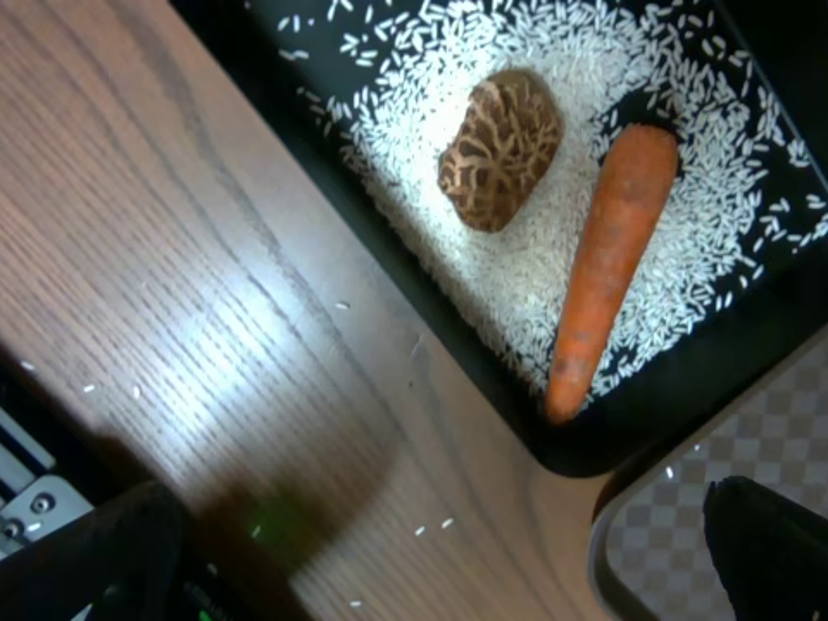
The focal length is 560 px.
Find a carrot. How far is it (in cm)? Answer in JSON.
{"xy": [640, 163], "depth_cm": 22.0}
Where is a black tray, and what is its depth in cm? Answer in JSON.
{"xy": [637, 421], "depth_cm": 26.1}
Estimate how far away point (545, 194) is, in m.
0.246
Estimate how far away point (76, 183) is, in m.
0.247
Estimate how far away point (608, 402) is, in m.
0.272
